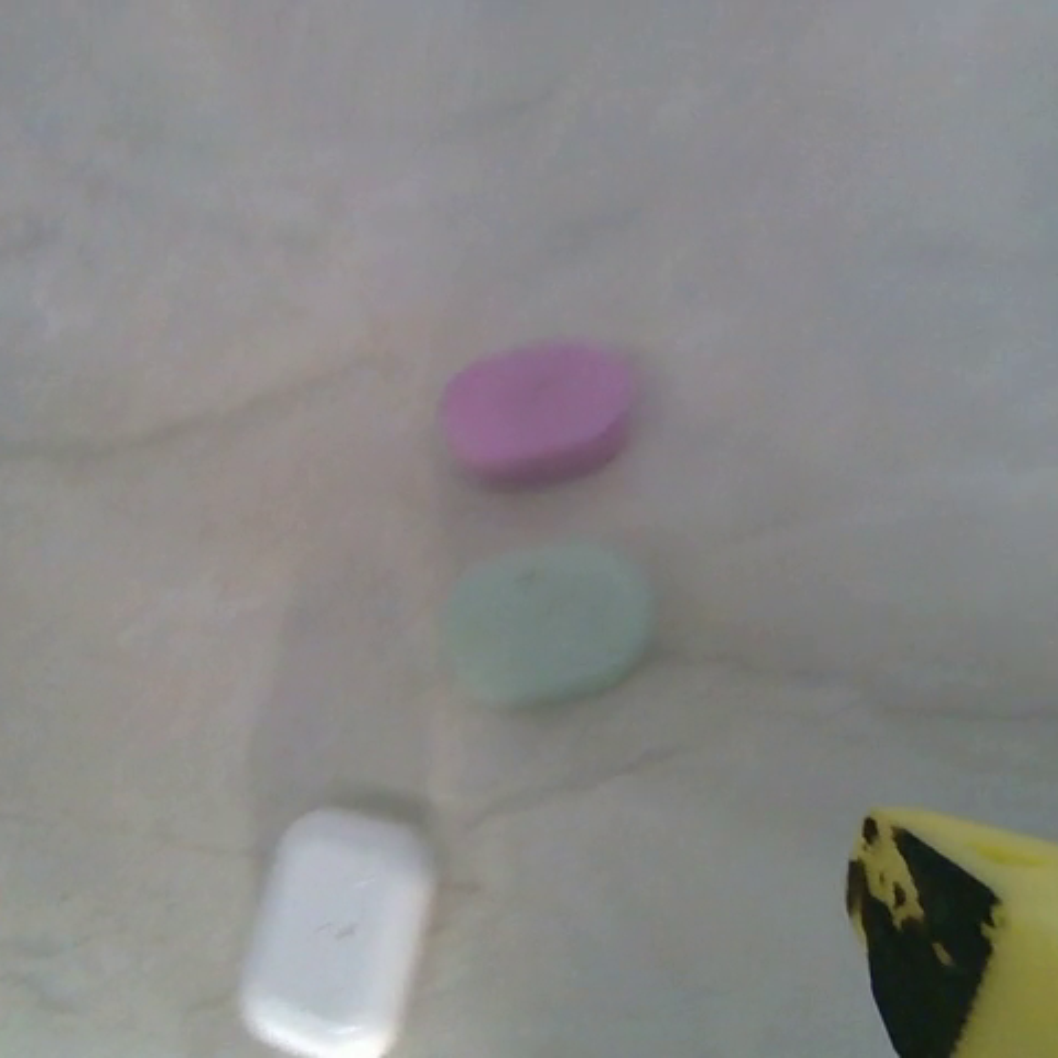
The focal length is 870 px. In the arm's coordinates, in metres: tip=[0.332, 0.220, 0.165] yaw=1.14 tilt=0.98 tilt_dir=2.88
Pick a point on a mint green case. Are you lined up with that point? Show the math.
Mint green case: at (547, 624)
Going straight down, the gripper lands at: (560, 942)
Error right in the image ≈ 0.007 m
Error up in the image ≈ 0.077 m
Image right, in the arm's axes = (cos(yaw), sin(yaw)) = (cos(1.14), sin(1.14)) = (0.418, 0.909)
Image up, in the arm's axes = (-sin(yaw), cos(yaw)) = (-0.909, 0.418)
Move = error right × image right + error up × image up = 0.007 × (0.418, 0.909) + 0.077 × (-0.909, 0.418) = (-0.067, 0.039) m
New position = tip + move = (0.332, 0.220) + (-0.067, 0.039) = (0.265, 0.259) m
Distance to move = √((-0.067)² + 0.039²) = 0.078 m
Lined up (within 0.02 m)? 0.078 ≥ 0.02, so no
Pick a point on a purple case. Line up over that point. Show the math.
Purple case: at (536, 411)
Going straight down, the gripper lands at: (560, 942)
Error right in the image ≈ 0.010 m (measured parallel to the ground, though from here the point appears left of the landing spot)
Error up in the image ≈ 0.146 m
Image right, in the arm's axes = (cos(yaw), sin(yaw)) = (cos(1.14), sin(1.14)) = (0.418, 0.909)
Image up, in the arm's axes = (-sin(yaw), cos(yaw)) = (-0.909, 0.418)
Move = error right × image right + error up × image up = 0.010 × (0.418, 0.909) + 0.146 × (-0.909, 0.418) = (-0.129, 0.070) m
New position = tip + move = (0.332, 0.220) + (-0.129, 0.070) = (0.203, 0.290) m
Distance to move = √((-0.129)² + 0.070²) = 0.147 m
Already lined up (within 0.02 m)? 0.147 ≥ 0.02, so no
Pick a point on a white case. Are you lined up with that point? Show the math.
White case: at (340, 931)
Going straight down, the gripper lands at: (560, 942)
Error right in the image ≈ -0.054 m
Error up in the image ≈ 0.004 m
Image right, in the arm's axes = (cos(yaw), sin(yaw)) = (cos(1.14), sin(1.14)) = (0.418, 0.909)
Image up, in the arm's axes = (-sin(yaw), cos(yaw)) = (-0.909, 0.418)
Move = error right × image right + error up × image up = -0.054 × (0.418, 0.909) + 0.004 × (-0.909, 0.418) = (-0.026, -0.047) m
New position = tip + move = (0.332, 0.220) + (-0.026, -0.047) = (0.306, 0.173) m
Distance to move = √((-0.026)² + (-0.047)²) = 0.054 m
Lined up (within 0.02 m)? 0.054 ≥ 0.02, so no
